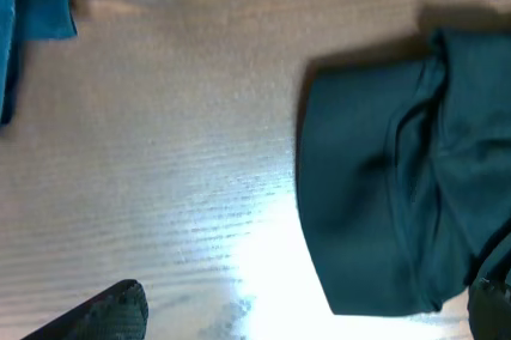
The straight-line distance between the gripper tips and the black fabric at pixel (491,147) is 211 mm.
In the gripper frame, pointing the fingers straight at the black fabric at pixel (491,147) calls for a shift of 123 mm to the right and 35 mm down.
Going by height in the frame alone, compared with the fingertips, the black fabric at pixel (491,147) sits higher.
